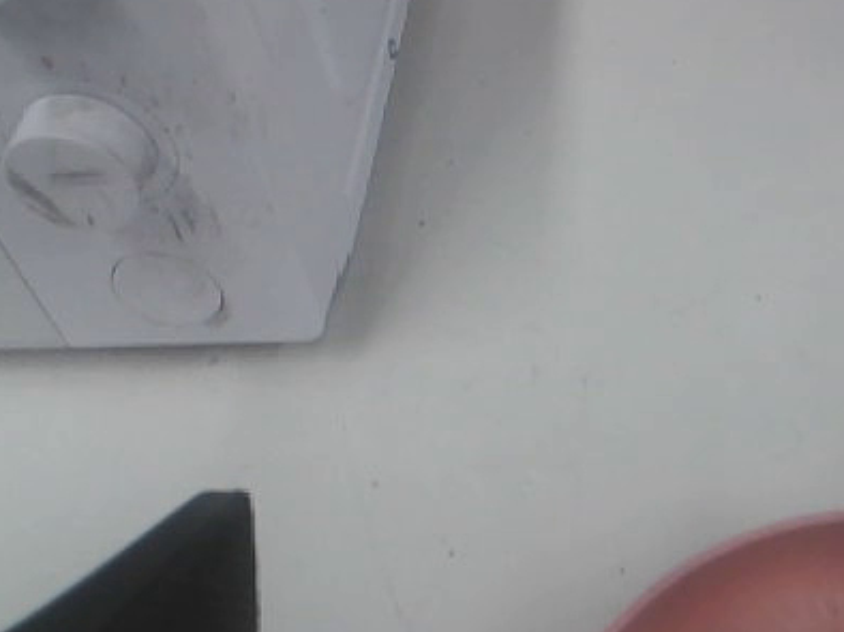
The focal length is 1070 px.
fingertip move to the pink plate located at (763, 605) (millimeters; use signs: + is left and up and forward):
-58, -122, 151
gripper tip distance to the round door button located at (82, 161) (millimeters):
227
